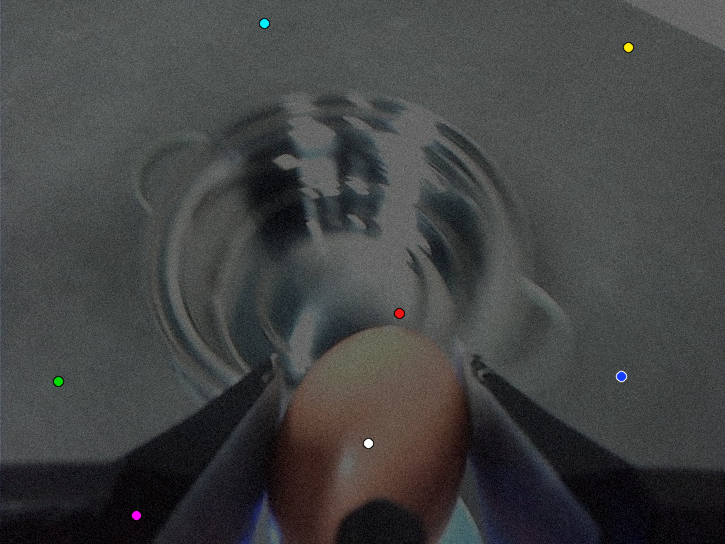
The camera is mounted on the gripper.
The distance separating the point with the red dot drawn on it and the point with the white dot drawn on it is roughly 0.315 m.
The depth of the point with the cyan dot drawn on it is 0.576 m.
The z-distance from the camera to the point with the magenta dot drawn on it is 0.061 m.
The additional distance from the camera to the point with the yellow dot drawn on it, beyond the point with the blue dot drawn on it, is 0.147 m.
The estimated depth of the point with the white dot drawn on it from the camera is 0.095 m.
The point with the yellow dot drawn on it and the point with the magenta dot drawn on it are 0.658 m apart.
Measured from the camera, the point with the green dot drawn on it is 0.412 m away.
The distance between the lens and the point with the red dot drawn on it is 0.409 m.
